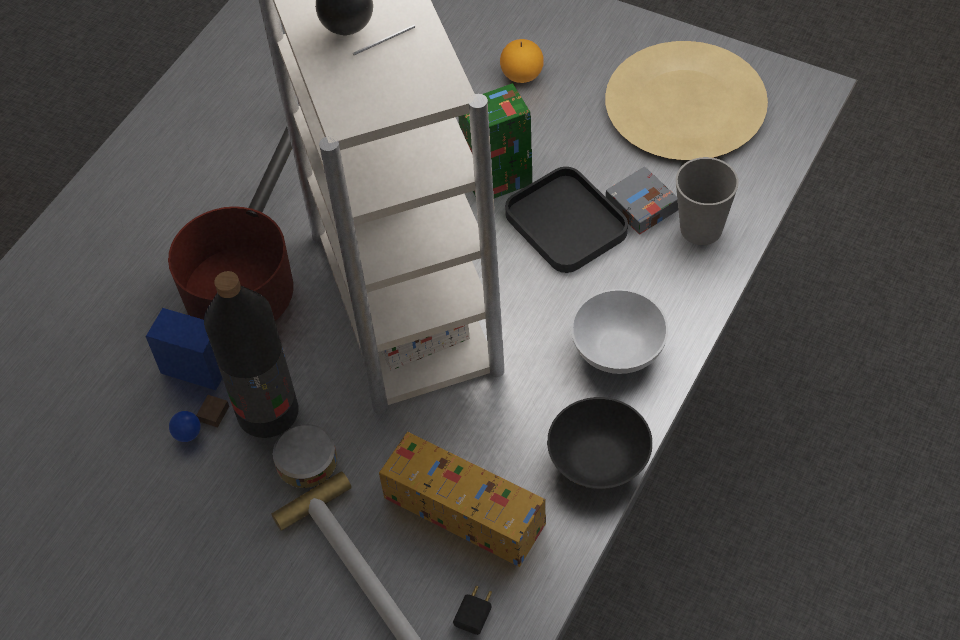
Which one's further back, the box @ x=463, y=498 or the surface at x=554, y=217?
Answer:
surface at x=554, y=217
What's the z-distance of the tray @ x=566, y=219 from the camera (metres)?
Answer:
2.28
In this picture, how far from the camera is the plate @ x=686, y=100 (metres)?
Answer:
2.41
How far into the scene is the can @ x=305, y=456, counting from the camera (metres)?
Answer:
2.03
